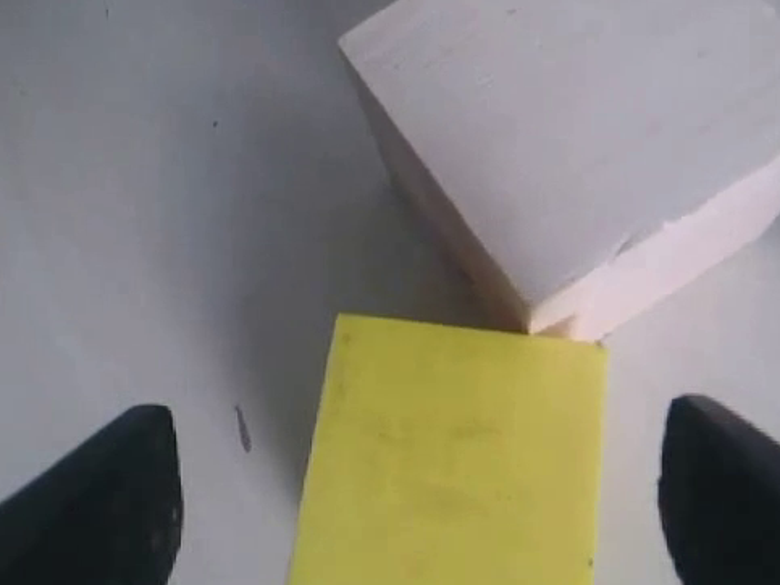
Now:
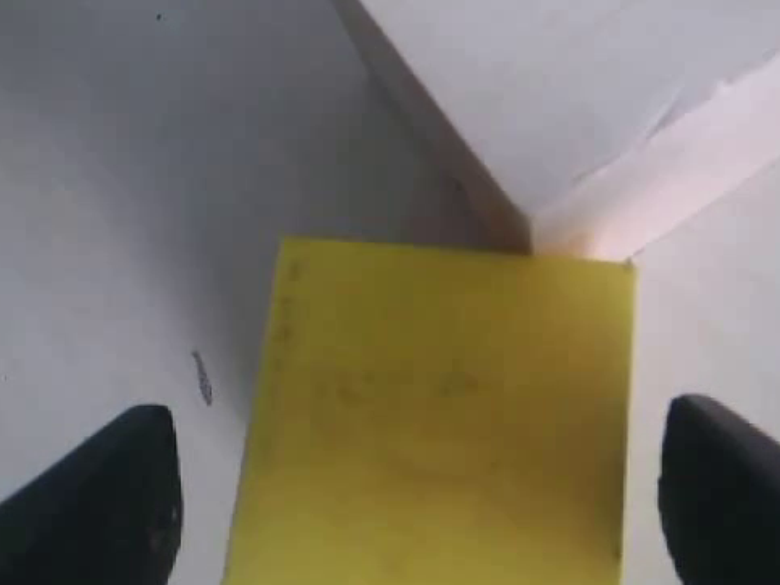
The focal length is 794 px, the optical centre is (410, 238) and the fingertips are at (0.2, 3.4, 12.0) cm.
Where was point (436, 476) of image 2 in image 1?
[455, 502]
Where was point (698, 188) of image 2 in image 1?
[653, 289]
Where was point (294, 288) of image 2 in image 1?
[347, 353]
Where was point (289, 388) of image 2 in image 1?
[344, 429]
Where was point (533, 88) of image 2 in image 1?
[536, 215]
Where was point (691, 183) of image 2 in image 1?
[648, 285]
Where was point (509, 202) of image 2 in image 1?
[516, 296]
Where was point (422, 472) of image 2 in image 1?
[444, 499]
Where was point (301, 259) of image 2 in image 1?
[352, 330]
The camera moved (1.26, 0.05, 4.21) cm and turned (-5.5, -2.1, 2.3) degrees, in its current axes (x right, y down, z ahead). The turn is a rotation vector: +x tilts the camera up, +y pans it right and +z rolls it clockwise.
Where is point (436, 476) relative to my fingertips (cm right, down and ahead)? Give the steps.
Same point in image 1: (455, 502)
Lens distortion: small
Corrected for the turn = (455, 502) rotated by (5.5, 2.1, -2.3) degrees = (492, 418)
Shift in y = 418 - 476 = -58 px
Pixels from centre = 418 - 238 = 180 px
Depth = (focal length × move down - pixels from centre × move ahead) / shift = (794 × 0.05 - 180 × 4.21) / (-58) = (39.7 - 757.8) / (-58) = -718.1 / (-58) = 12.4 cm
Right of the camera = (x - centre x) × depth / focal length = (436 - 410) × 12.4 / 794 = 0.4 cm
Down from the camera = (y - centre y) × depth / focal length = (476 - 238) × 12.4 / 794 = 3.7 cm
From the fingertips = (right, down, depth) - fingertips = (0.4, 3.7, 12.4) - (0.2, 3.4, 12.0) = (0.2, 0.3, 0.4) cm
Would closing now pinch that exact spot? yes
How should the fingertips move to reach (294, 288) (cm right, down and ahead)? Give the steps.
Same point in image 1: (347, 353)
Lens distortion: small
Corrected for the turn = (347, 353) rotated by (5.5, 2.1, -2.3) degrees = (380, 278)
Shift in x = 380 - 294 = 86 px
Pixels from centre = 380 - 410 = -30 px
Depth = (focal length × move right - pixels from centre × move ahead) / shift = (794 × 1.26 - (-30) × 4.21) / 86 = (1000.44 - (-126.3)) / 86 = 1126.74 / 86 = 13.1 cm
Right of the camera = (x - centre x) × depth / focal length = (294 - 410) × 13.1 / 794 = -1.9 cm
Down from the camera = (y - centre y) × depth / focal length = (288 - 238) × 13.1 / 794 = 0.8 cm
From the fingertips = (right, down, depth) - fingertips = (-1.9, 0.8, 13.1) - (0.2, 3.4, 12.0) = (-2.1, -2.6, 1.1) cm
Would closing now pinch that exact spot? no
